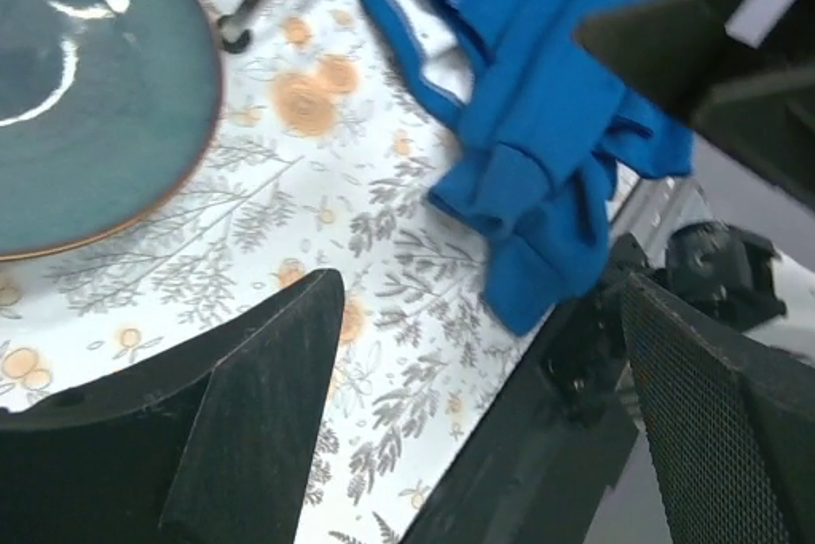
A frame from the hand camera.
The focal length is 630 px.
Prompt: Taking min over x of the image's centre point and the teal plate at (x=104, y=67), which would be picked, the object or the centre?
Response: The object.

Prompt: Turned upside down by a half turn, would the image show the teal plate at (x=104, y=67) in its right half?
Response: Yes.

